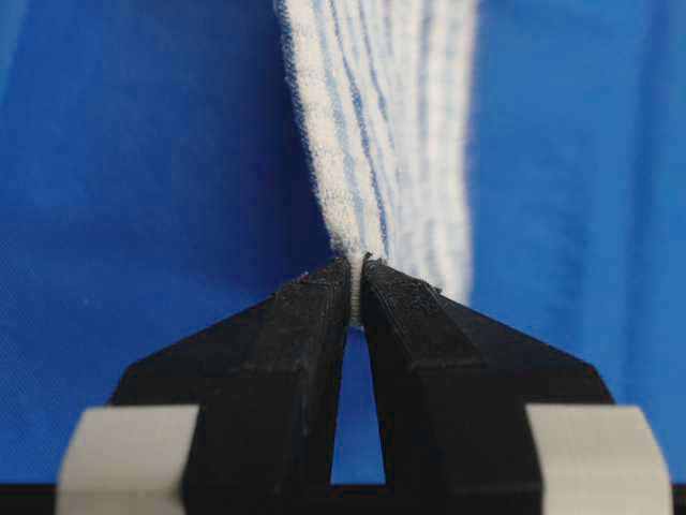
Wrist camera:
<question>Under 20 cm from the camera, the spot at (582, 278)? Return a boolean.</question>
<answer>False</answer>
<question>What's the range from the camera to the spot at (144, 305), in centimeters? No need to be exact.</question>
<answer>The camera is 28 cm from the spot at (144, 305).</answer>
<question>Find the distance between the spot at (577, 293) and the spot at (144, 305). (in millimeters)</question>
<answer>That's roughly 184 mm.</answer>
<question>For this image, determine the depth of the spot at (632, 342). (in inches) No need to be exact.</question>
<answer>Depth: 11 in.</answer>
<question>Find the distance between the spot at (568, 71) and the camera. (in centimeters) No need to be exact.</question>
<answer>Depth: 31 cm.</answer>
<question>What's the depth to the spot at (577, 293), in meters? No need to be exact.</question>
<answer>Around 0.29 m.</answer>
